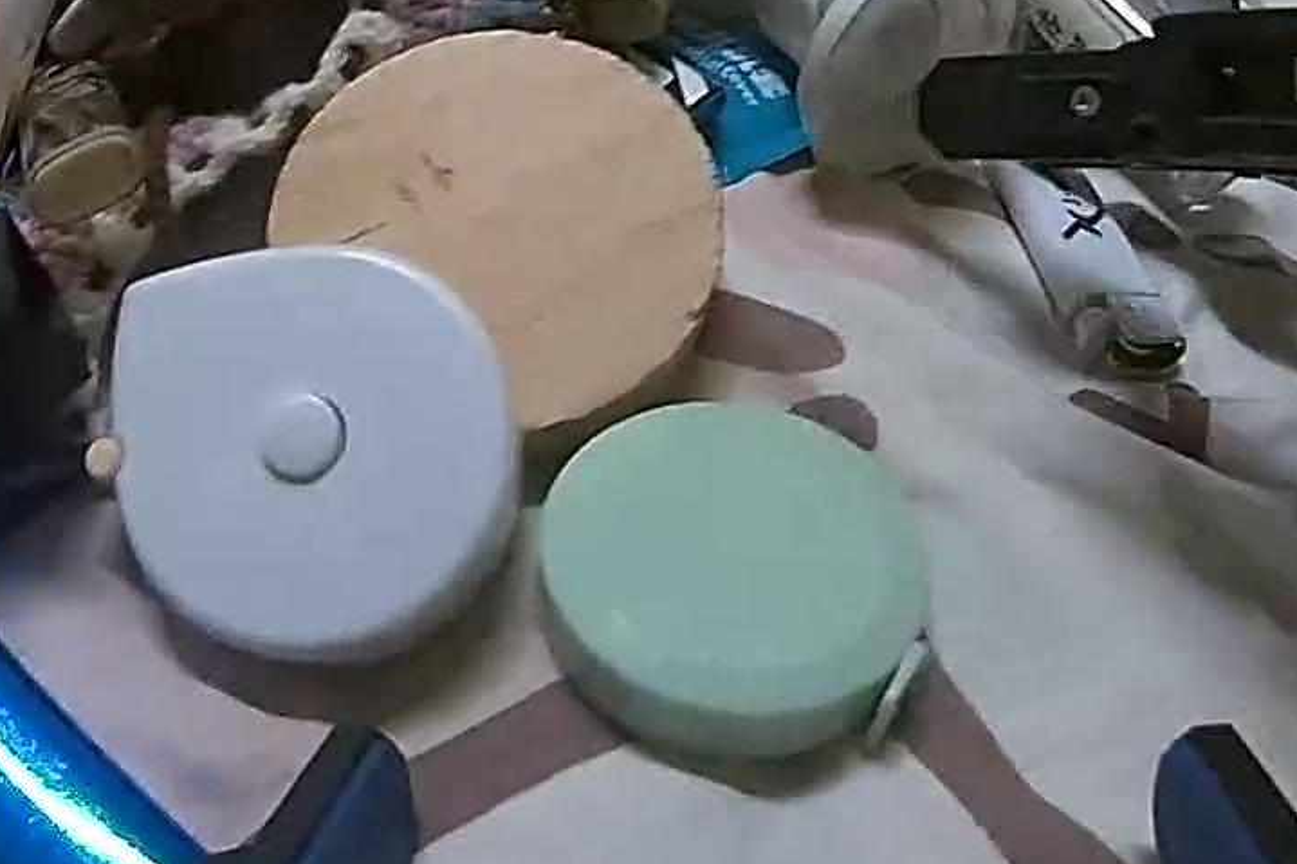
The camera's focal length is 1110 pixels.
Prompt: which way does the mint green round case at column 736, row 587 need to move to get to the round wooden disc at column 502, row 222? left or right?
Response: left

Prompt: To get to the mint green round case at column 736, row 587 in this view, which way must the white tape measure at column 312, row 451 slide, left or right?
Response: right

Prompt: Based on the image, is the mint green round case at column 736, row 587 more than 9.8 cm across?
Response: no

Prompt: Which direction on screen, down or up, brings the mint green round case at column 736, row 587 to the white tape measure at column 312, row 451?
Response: up

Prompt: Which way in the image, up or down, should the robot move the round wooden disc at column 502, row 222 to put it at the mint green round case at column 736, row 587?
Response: down

